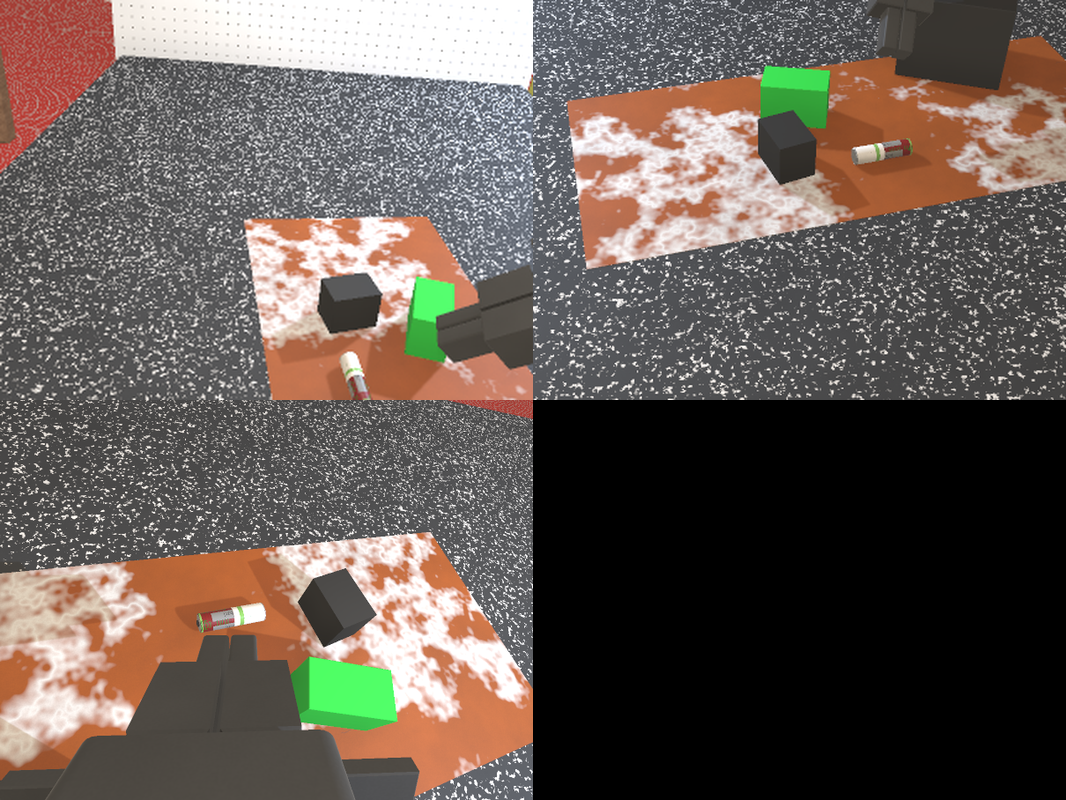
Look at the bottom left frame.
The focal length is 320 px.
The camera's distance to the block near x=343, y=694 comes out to 0.20 meters.
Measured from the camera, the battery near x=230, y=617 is 0.23 meters away.
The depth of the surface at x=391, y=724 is 0.24 meters.
